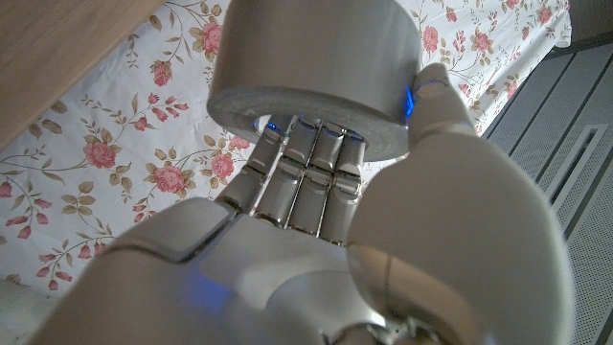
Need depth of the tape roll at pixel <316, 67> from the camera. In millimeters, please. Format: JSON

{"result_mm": 81}

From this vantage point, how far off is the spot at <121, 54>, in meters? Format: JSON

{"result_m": 0.389}

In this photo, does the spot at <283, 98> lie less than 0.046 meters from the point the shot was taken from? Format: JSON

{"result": false}

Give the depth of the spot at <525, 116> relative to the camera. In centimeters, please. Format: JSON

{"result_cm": 153.6}

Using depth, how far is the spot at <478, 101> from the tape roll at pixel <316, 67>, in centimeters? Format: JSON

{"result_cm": 89.6}

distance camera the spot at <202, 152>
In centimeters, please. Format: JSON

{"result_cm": 46.6}

